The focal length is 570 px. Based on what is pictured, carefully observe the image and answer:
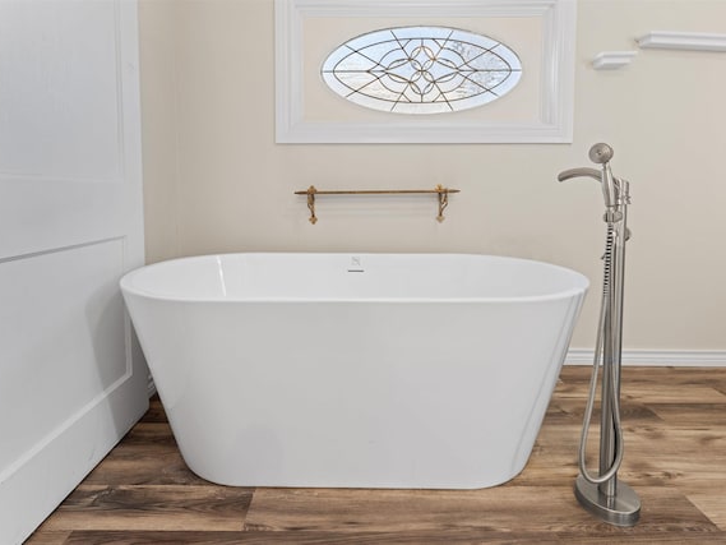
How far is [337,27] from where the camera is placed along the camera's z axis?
8.83 ft

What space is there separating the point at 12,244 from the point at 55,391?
46cm

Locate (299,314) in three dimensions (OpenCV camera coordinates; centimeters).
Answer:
(-17, 11, 151)

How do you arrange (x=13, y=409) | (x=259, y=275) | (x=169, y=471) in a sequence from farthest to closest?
(x=259, y=275) > (x=169, y=471) > (x=13, y=409)

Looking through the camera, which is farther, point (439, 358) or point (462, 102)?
point (462, 102)

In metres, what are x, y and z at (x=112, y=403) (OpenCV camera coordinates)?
(-0.86, 0.45, 1.95)

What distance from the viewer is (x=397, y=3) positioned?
2.66 meters

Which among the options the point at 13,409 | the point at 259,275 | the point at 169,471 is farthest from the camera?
the point at 259,275

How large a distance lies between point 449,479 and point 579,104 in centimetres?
189

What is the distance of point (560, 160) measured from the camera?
2.70 meters

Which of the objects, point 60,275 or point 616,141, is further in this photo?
point 616,141

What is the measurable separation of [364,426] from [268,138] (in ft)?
5.29

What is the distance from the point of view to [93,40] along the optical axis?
1839 mm

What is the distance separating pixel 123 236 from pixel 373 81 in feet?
4.58

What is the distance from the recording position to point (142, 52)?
7.54 ft

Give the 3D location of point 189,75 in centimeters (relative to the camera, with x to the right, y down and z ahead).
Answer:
(-82, -93, 271)

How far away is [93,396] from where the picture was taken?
184 centimetres

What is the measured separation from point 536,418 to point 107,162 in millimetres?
1621

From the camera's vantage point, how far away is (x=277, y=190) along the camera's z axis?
276cm

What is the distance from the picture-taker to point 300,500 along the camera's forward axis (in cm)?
161

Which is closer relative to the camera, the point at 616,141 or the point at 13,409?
the point at 13,409

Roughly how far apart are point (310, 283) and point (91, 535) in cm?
136

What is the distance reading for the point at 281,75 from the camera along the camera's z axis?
2.68 metres
